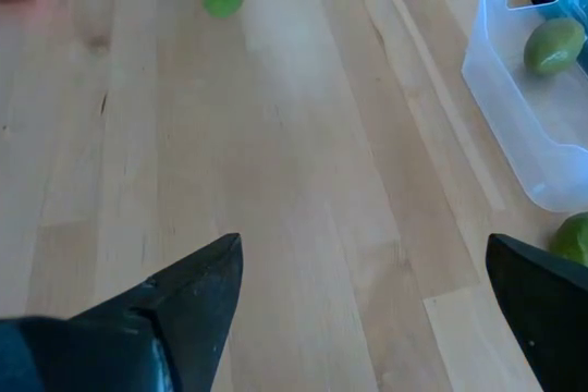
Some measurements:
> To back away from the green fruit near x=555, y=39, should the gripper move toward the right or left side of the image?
Left.
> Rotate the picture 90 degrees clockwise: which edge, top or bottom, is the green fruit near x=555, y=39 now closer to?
Bottom.
